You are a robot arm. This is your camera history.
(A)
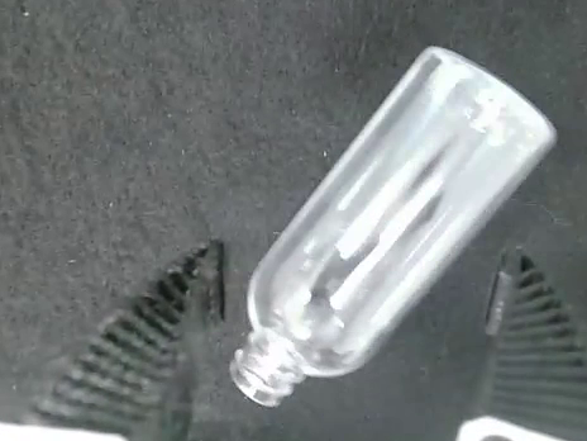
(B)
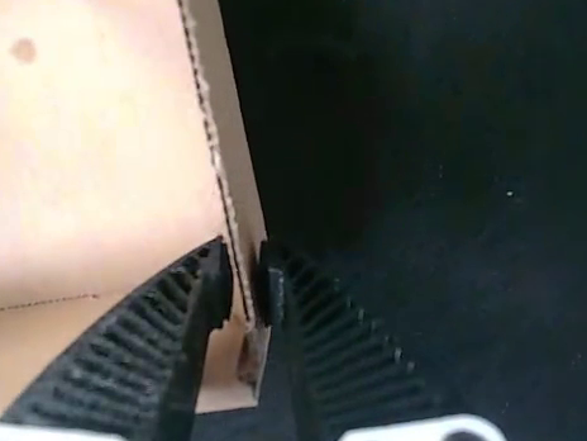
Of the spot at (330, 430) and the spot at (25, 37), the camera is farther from the spot at (25, 37).
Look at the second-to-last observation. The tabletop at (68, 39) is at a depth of 17 cm.
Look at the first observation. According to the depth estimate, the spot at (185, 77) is 17 cm from the camera.
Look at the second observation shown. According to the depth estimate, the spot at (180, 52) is 14 cm from the camera.
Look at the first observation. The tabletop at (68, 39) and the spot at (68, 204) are 5 cm apart.
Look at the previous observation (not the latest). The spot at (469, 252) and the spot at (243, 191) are 8 cm apart.
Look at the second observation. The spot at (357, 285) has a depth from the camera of 16 cm.
